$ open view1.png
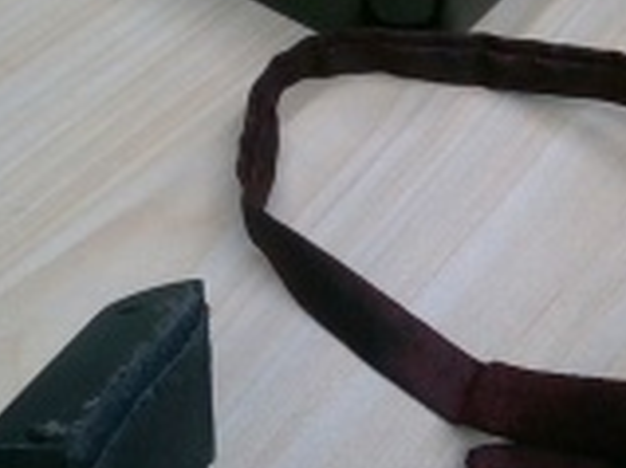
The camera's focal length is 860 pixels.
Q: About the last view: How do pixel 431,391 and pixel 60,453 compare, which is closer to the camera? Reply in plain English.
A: Pixel 60,453 is closer.
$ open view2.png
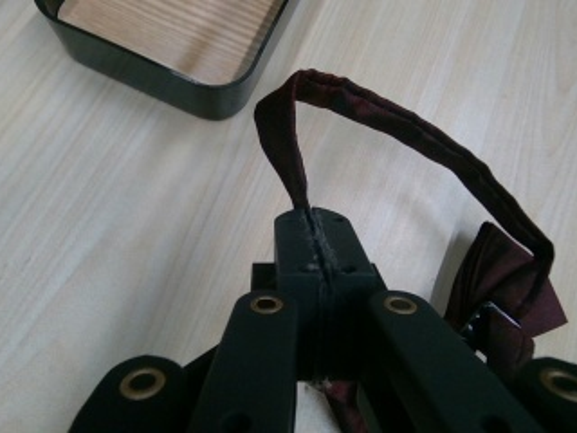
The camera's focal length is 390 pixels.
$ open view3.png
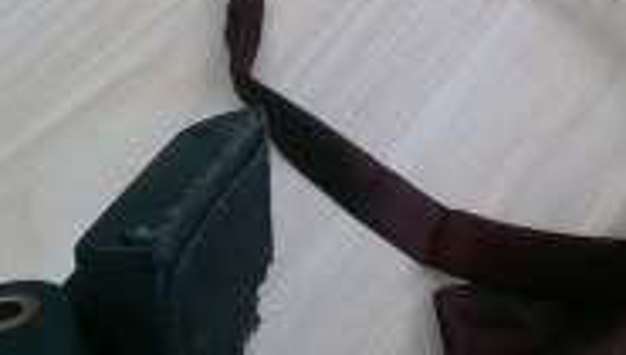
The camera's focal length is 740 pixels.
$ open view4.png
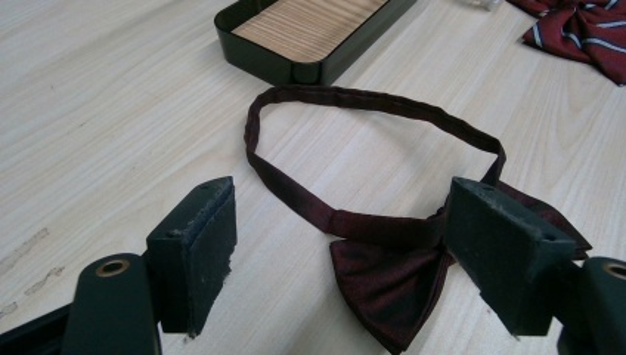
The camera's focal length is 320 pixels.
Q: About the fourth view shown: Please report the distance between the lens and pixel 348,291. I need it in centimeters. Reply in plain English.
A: About 15cm.
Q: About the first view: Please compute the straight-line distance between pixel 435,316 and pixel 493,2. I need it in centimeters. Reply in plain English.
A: Estimated: 10cm.
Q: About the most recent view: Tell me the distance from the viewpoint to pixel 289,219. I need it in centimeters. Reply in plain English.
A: About 18cm.
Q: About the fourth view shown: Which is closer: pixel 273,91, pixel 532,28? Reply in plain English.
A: The nearer one is pixel 273,91.
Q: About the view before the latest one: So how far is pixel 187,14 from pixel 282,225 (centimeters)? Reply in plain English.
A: Roughly 7cm in a straight line.
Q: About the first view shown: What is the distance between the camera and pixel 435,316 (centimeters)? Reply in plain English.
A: Approximately 19cm.
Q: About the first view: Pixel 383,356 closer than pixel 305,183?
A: yes
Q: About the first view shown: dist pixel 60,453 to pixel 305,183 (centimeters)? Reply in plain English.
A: I get 15cm.
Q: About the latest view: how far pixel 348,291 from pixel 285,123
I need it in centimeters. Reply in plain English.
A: Around 12cm.
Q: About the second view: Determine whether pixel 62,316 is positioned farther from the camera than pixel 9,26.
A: no
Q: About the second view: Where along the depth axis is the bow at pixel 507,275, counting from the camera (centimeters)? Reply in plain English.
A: 18cm, roughly.
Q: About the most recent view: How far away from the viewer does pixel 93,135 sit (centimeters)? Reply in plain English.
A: Estimated at 21cm.
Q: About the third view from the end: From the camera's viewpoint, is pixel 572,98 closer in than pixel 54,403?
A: no
